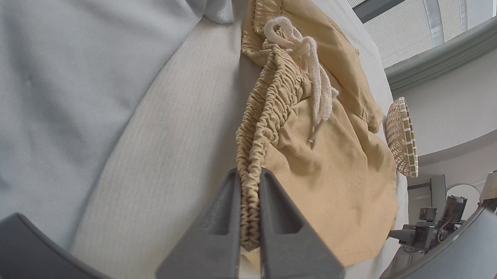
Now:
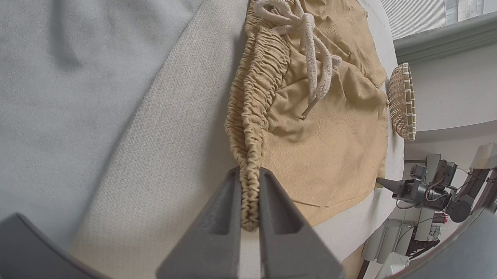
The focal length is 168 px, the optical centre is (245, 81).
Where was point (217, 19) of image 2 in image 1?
[166, 113]
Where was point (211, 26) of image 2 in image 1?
[158, 124]
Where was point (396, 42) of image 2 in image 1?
[387, 70]
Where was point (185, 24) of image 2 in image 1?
[120, 128]
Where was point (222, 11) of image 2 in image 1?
[174, 100]
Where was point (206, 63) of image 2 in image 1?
[150, 177]
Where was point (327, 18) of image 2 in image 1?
hidden
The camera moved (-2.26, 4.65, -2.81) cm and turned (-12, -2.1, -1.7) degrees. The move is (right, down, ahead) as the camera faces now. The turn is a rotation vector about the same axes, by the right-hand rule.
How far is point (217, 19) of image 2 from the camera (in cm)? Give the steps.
Match in image 1: (166, 113)
Lens distortion: too large to triangulate
Estimated depth ≈ 12.8 cm
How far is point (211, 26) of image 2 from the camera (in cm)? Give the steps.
Match in image 1: (158, 124)
Lens distortion: too large to triangulate
Estimated depth ≈ 12.4 cm
